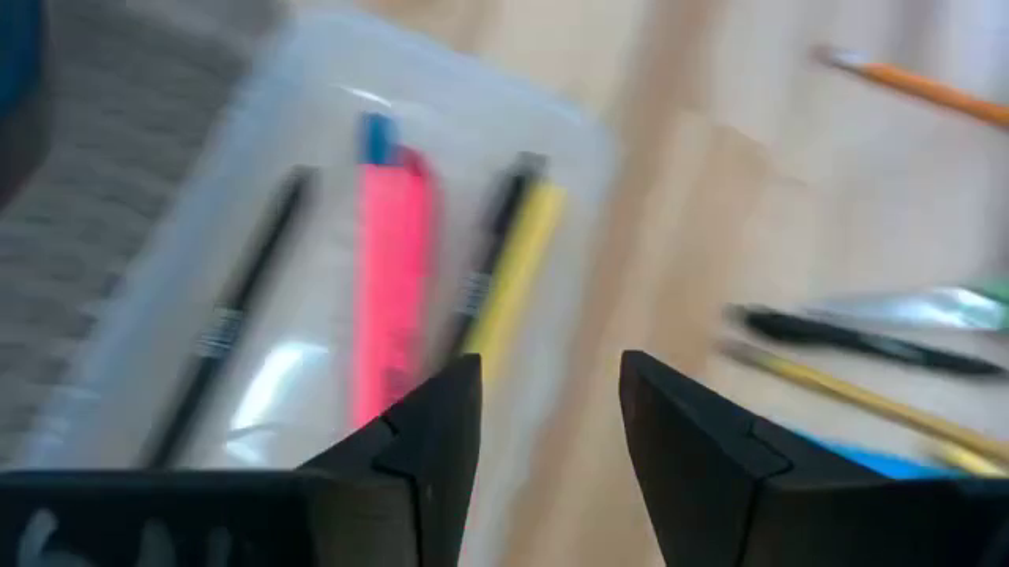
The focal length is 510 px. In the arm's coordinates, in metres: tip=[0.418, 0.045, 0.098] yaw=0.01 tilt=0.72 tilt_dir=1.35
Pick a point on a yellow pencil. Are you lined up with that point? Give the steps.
Yellow pencil: pixel (508, 266)
Going straight down, the gripper lands at: (486, 421)
Error right in the image ≈ 0.006 m
Error up in the image ≈ 0.059 m
Image right, in the arm's axes = (cos(yaw), sin(yaw)) = (cos(0.01), sin(0.01)) = (1.000, 0.010)
Image up, in the arm's axes = (-sin(yaw), cos(yaw)) = (-0.010, 1.000)
Move = error right × image right + error up × image up = 0.006 × (1.000, 0.010) + 0.059 × (-0.010, 1.000) = (0.005, 0.059) m
Target = tip + move = (0.418, 0.045) + (0.005, 0.059) = (0.423, 0.104) m
Length of the move = √(0.005² + 0.059²) = 0.059 m
Lined up (within 0.02 m)? 0.059 ≥ 0.02, so no
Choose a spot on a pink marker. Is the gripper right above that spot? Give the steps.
Pink marker: pixel (396, 268)
Going straight down, the gripper lands at: (486, 421)
Error right in the image ≈ -0.038 m
Error up in the image ≈ 0.054 m
Image right, in the arm's axes = (cos(yaw), sin(yaw)) = (cos(0.01), sin(0.01)) = (1.000, 0.010)
Image up, in the arm's axes = (-sin(yaw), cos(yaw)) = (-0.010, 1.000)
Move = error right × image right + error up × image up = -0.038 × (1.000, 0.010) + 0.054 × (-0.010, 1.000) = (-0.039, 0.054) m
Target = tip + move = (0.418, 0.045) + (-0.039, 0.054) = (0.379, 0.099) m
Length of the move = √((-0.039)² + 0.054²) = 0.067 m
Lined up (within 0.02 m)? 0.067 ≥ 0.02, so no
